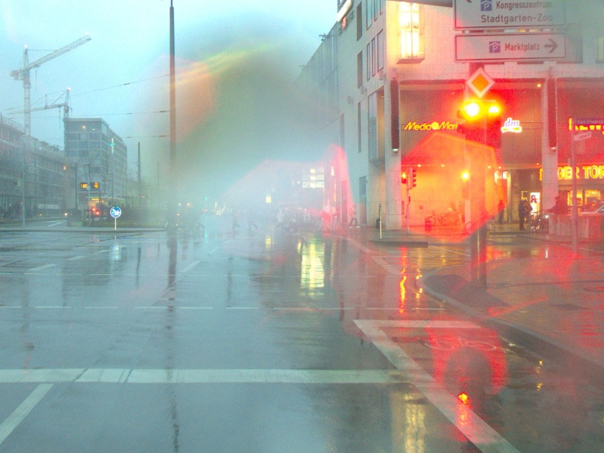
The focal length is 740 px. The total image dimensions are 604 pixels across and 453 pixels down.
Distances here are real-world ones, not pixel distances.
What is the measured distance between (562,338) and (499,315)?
2384 mm

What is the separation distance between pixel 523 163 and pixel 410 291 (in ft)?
138

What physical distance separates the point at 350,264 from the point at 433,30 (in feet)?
153

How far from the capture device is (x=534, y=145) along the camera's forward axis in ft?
172

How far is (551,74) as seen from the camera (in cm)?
4874

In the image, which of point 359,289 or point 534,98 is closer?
point 534,98

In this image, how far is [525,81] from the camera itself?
1918 inches

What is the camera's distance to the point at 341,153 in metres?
59.8

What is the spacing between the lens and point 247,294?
59910mm

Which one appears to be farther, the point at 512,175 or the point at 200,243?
the point at 512,175

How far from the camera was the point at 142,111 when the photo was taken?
137 feet

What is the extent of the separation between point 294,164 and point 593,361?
53.1 meters

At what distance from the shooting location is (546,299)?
39.0 ft

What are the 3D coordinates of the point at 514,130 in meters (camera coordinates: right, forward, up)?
(13.85, 49.19, 6.01)

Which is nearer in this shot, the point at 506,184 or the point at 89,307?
the point at 89,307

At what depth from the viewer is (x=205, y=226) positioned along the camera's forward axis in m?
47.1

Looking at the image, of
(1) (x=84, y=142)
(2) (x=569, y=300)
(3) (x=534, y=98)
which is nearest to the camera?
(2) (x=569, y=300)

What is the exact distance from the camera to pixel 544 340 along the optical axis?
8.45 m

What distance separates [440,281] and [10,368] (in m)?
9.55

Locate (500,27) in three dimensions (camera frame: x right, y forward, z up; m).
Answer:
(3.63, 13.70, 3.47)

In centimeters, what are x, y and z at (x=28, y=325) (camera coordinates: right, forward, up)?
(-347, 924, -120)

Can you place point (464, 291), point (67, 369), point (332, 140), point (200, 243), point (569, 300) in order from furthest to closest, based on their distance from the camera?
point (332, 140) → point (200, 243) → point (464, 291) → point (569, 300) → point (67, 369)

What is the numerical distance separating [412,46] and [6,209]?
72105 millimetres
